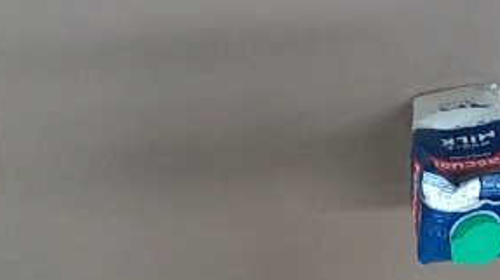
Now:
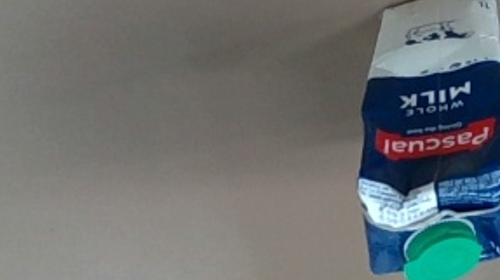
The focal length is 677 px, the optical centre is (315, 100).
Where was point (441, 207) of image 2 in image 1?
[482, 197]
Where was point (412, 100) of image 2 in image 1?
[450, 141]
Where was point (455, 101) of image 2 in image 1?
[484, 141]
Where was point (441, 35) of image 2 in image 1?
[467, 106]
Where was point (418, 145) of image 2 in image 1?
[459, 165]
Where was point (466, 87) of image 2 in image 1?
[490, 134]
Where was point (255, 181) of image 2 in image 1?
[287, 241]
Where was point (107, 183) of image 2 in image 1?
[155, 234]
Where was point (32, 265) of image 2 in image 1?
out of view
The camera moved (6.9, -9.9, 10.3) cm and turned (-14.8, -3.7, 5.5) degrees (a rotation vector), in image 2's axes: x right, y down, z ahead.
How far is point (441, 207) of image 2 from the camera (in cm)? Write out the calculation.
Match in image 1: (482, 197)
Lens distortion: small
Corrected for the turn = (482, 197) rotated by (14.8, 3.7, -5.5) degrees = (530, 3)
Shift in y = 3 - 207 = -204 px
Pixels from centre = 3 - 100 = -97 px
Depth = (focal length * move down - pixels from centre * move ahead) / shift = (677 * (-9.9) - (-97) * 10.3) / (-204) = (-6702.3 - (-999.1)) / (-204) = -5703.2 / (-204) = 28.0 cm
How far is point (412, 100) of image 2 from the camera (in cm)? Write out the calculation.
Match in image 1: (450, 141)
Lens distortion: small
Corrected for the turn = (450, 141) rotated by (14.8, 3.7, -5.5) degrees = (494, -52)
Shift in y = -52 - 100 = -152 px
Pixels from centre = -52 - 100 = -152 px
Depth = (focal length * move down - pixels from centre * move ahead) / shift = (677 * (-9.9) - (-152) * 10.3) / (-152) = (-6702.3 - (-1565.6)) / (-152) = -5136.7 / (-152) = 33.8 cm
